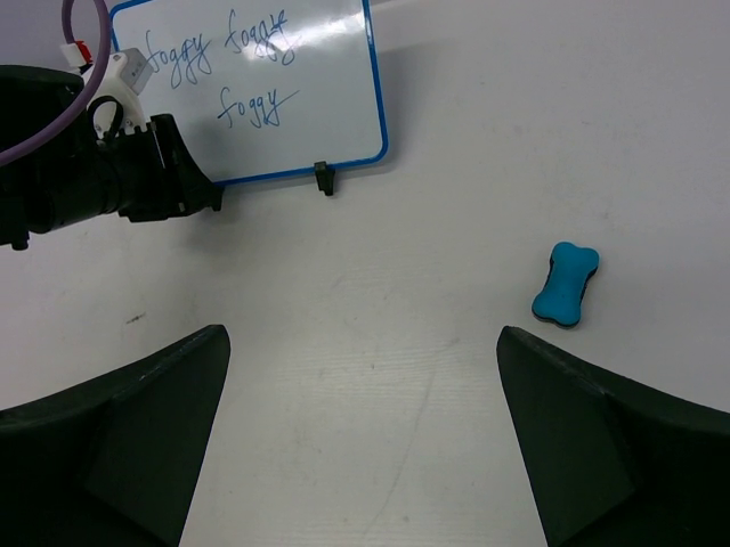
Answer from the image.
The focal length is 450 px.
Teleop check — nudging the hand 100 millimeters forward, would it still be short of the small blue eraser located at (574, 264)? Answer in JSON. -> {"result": true}
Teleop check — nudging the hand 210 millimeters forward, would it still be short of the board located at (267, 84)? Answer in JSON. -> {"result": true}
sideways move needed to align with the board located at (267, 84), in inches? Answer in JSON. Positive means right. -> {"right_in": -3.9}
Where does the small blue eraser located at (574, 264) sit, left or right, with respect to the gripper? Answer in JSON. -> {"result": "right"}
